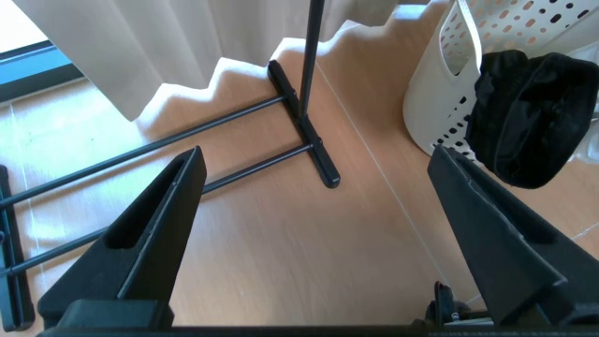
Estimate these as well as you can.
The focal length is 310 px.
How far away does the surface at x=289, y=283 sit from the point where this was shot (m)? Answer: 0.728 m
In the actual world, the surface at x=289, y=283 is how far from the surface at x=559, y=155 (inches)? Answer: 23.0 in
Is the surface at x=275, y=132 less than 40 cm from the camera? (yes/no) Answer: no
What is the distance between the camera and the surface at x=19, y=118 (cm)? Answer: 82.6 cm
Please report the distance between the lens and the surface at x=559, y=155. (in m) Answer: 0.509 m
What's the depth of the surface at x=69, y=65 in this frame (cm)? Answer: 81.9 cm
